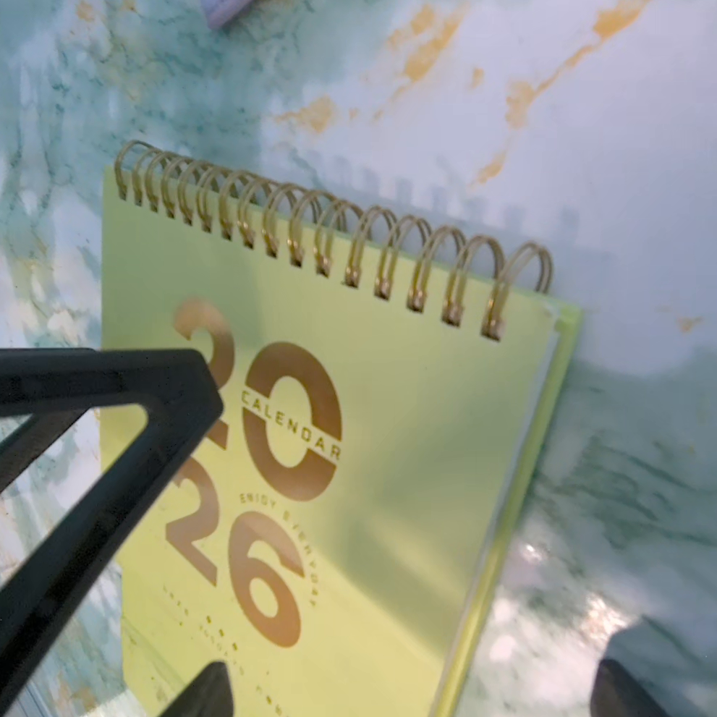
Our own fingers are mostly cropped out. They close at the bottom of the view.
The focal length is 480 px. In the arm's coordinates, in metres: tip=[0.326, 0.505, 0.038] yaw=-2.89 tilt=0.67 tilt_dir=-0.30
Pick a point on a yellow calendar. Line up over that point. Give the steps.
Yellow calendar: at (311, 561)
Where the gripper would land: (457, 631)
Offset right in the picture: about -0.046 m
Offset up in the picture: about 0.006 m
Picture right, in the arm's axes = (cos(yaw), sin(yaw)) = (cos(-2.89), sin(-2.89)) = (-0.969, -0.249)
Picture up, in the arm's axes = (-sin(yaw), cos(yaw)) = (0.249, -0.969)
Move = offset right * picture right + offset up * picture up = -0.046 * (-0.969, -0.249) + 0.006 * (0.249, -0.969) = (0.046, 0.006) m
Target = tip + move = (0.326, 0.505) + (0.046, 0.006) = (0.372, 0.511) m
Length of the move = sqrt(0.046^2 + 0.006^2) = 0.046 m
Lined up already (within 0.02 m)? 0.046 >= 0.02, so no
